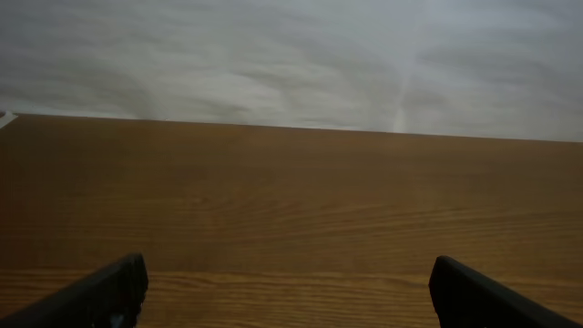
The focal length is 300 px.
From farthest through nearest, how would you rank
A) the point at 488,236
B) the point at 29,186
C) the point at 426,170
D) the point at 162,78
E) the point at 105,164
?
1. the point at 162,78
2. the point at 426,170
3. the point at 105,164
4. the point at 29,186
5. the point at 488,236

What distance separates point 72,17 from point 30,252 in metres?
0.399

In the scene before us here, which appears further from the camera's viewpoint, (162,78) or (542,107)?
(542,107)

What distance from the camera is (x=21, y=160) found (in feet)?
1.492

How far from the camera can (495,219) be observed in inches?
15.92

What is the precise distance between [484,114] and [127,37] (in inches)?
28.18

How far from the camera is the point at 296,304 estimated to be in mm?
275

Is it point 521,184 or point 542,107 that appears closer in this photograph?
point 521,184

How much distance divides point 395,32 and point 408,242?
1.223 feet

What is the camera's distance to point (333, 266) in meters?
0.316

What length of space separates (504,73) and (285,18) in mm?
437

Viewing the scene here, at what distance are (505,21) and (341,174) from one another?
1.311ft

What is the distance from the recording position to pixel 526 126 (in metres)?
0.640

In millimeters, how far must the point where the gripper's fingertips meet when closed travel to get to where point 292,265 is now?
229

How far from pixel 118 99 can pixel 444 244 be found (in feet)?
1.992

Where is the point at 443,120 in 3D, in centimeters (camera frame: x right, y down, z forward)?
(33.7, -9.4, 62.6)

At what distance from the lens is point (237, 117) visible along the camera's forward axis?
611mm

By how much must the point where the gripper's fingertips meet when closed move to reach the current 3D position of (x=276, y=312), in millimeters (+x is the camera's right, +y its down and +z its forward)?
(-8, 98, 170)

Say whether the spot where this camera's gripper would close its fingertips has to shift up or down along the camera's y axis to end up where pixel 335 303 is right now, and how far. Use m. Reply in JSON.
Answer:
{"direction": "down", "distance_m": 0.096}

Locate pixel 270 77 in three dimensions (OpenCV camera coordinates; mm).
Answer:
(-29, -166, 565)

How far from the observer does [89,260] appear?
0.997ft

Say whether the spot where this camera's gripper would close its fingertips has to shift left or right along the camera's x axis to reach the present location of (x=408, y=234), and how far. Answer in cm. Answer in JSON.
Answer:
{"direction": "right", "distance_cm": 15.4}

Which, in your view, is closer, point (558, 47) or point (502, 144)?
point (558, 47)

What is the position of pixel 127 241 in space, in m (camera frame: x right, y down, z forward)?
(-0.176, 0.086, 0.328)

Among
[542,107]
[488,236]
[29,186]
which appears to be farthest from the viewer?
[542,107]

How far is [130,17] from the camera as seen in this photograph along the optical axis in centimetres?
49.5

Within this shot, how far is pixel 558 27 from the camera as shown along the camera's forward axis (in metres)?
0.524
